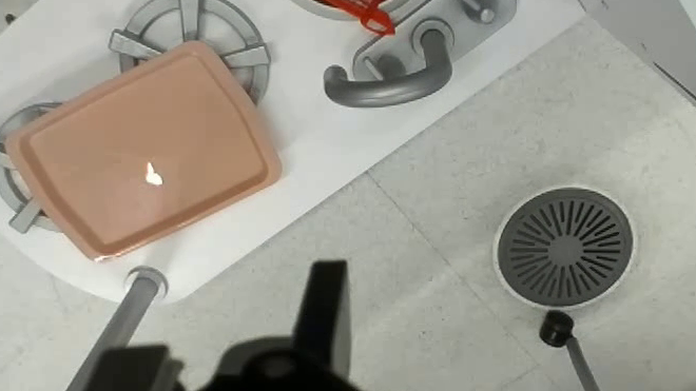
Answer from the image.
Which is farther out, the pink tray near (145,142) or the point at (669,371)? point at (669,371)
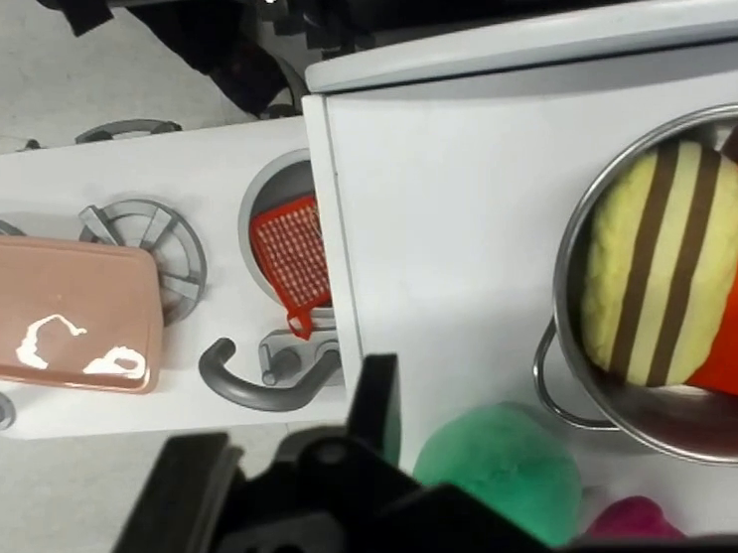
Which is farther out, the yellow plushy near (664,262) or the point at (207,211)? point at (207,211)
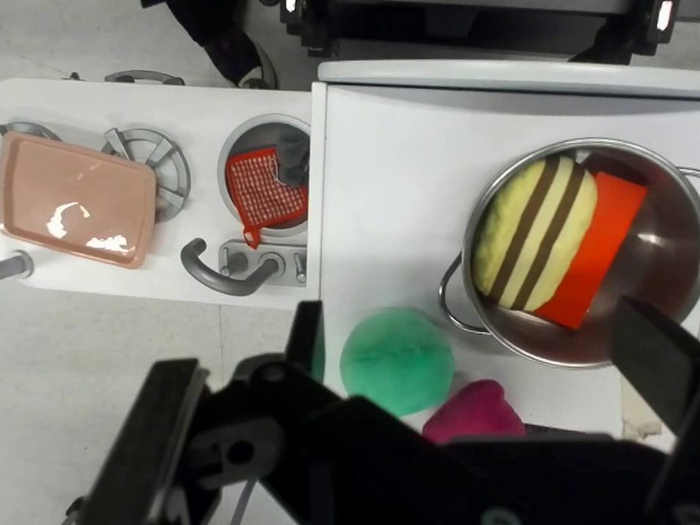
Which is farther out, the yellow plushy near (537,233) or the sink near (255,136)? sink
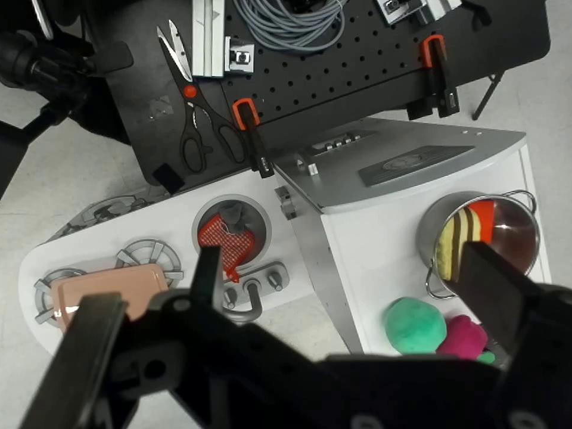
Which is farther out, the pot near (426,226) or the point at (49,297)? point at (49,297)
